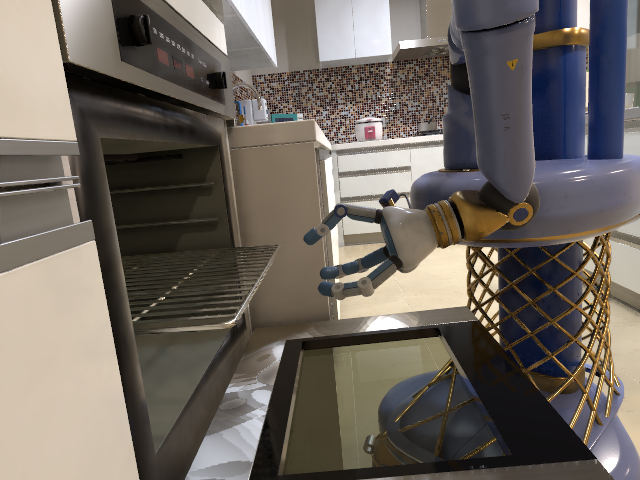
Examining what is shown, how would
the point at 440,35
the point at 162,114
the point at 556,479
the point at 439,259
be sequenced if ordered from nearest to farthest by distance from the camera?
the point at 556,479, the point at 162,114, the point at 439,259, the point at 440,35

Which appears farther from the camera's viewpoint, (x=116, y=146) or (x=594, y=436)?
(x=594, y=436)

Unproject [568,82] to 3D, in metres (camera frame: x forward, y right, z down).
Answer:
(0.843, 0.460, -0.292)

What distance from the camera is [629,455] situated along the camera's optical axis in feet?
2.494

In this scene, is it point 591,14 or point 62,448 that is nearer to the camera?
point 62,448

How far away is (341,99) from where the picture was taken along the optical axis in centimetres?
427.9

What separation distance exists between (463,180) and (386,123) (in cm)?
379.7

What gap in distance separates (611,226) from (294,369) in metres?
0.549

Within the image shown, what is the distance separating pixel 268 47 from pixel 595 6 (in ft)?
8.349

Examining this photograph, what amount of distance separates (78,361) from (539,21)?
926 millimetres

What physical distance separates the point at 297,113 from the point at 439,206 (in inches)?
154.81

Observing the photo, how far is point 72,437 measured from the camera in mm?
319

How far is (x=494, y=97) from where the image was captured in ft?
1.601

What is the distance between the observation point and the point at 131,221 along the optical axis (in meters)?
0.907

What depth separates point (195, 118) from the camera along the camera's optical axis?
0.735 metres

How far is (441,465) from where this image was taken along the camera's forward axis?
20.24 inches

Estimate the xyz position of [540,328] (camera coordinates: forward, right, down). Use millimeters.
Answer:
(876, 424, 170)

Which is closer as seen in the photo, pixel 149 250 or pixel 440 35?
pixel 149 250

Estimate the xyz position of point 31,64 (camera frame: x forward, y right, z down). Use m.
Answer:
(0.308, -0.195, -0.119)

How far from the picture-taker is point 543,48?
2.780ft

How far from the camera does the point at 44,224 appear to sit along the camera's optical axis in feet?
1.087

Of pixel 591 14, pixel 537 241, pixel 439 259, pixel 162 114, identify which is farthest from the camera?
pixel 439 259

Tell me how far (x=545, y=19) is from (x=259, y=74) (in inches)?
147.31
